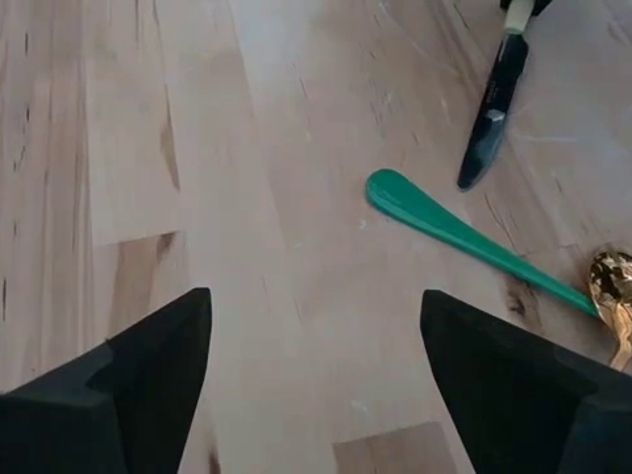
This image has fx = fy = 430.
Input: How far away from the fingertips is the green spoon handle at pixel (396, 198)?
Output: It's 0.111 meters.
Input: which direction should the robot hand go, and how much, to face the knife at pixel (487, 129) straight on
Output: Slide 0.095 meters to the right and 0.029 meters up.
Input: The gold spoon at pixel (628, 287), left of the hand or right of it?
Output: Hmm, right.
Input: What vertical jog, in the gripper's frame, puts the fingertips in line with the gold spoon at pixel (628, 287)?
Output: For the arm to point straight at the gold spoon at pixel (628, 287), its up/down shift in the end effector's frame is 0.030 meters down.
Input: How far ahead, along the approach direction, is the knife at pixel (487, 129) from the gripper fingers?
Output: 0.126 meters more.
